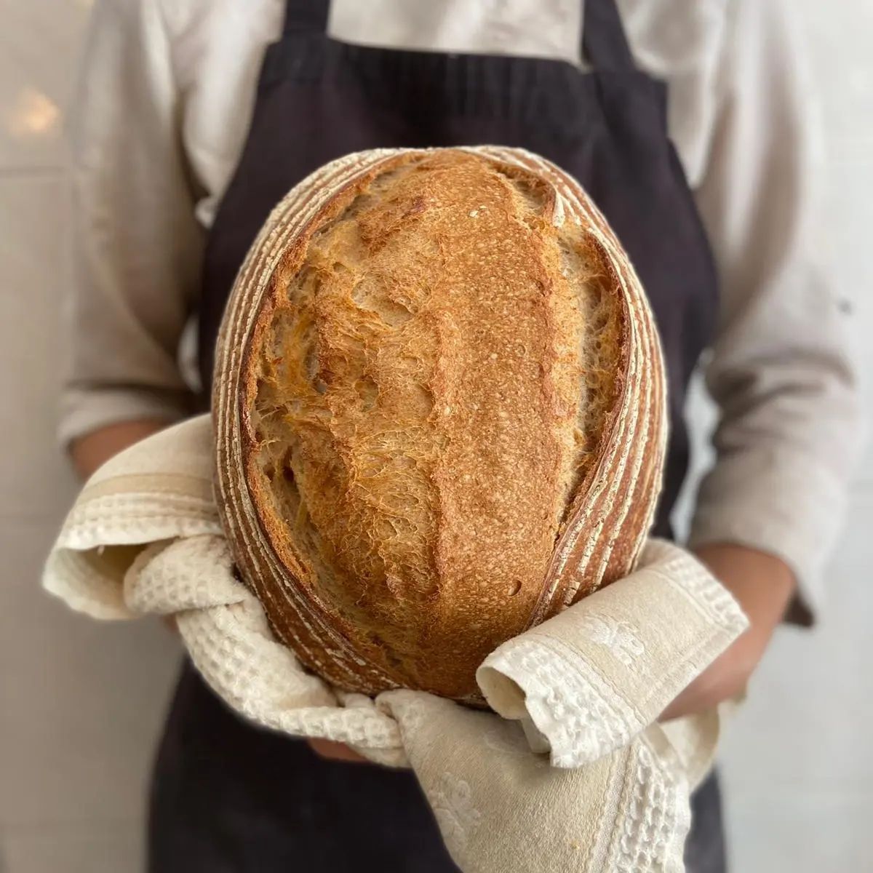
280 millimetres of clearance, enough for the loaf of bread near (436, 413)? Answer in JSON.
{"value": true}

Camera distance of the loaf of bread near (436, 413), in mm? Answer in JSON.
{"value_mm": 489}

